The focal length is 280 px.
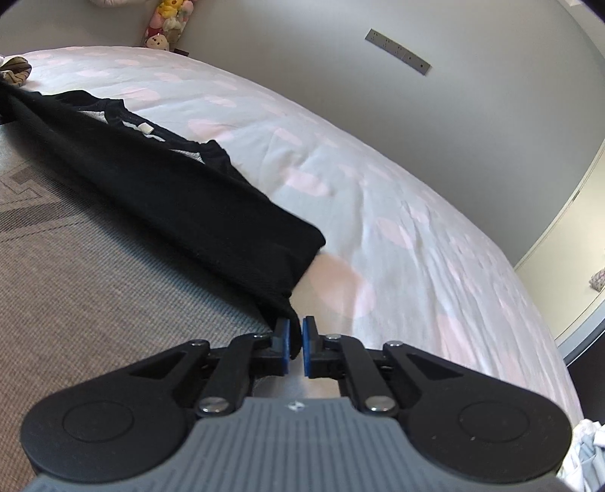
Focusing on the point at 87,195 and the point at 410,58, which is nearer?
the point at 87,195

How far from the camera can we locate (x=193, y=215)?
0.581 ft

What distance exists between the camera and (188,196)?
0.188 meters

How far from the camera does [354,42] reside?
1345mm

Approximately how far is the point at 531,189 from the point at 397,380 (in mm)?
2223

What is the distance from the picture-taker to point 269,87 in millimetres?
1584

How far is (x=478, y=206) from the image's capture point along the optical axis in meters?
1.659

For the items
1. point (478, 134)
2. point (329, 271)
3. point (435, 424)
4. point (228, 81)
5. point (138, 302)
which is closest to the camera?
point (435, 424)

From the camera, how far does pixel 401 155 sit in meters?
1.628

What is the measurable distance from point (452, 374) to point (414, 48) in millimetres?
1897

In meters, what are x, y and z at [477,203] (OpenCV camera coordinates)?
(1.230, -0.359, 1.647)

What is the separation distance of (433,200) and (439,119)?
1.034 meters

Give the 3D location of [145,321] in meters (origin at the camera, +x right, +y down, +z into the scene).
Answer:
(-0.079, 0.034, 0.130)

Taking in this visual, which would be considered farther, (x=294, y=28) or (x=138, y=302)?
(x=294, y=28)

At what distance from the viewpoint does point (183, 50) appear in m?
1.521

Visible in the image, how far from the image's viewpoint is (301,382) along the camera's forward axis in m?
0.139

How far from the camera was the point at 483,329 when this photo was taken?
0.324 meters

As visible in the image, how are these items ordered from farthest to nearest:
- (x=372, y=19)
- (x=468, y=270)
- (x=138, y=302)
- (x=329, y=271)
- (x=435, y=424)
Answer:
(x=372, y=19)
(x=468, y=270)
(x=329, y=271)
(x=138, y=302)
(x=435, y=424)

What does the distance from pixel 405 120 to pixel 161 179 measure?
5.656 feet

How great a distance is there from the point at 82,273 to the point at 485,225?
7.111 ft

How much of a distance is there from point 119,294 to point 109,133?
0.141 metres

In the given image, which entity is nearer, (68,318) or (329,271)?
(68,318)

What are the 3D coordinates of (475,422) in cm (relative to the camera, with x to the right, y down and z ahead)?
(3.8, 3.6, 4.4)
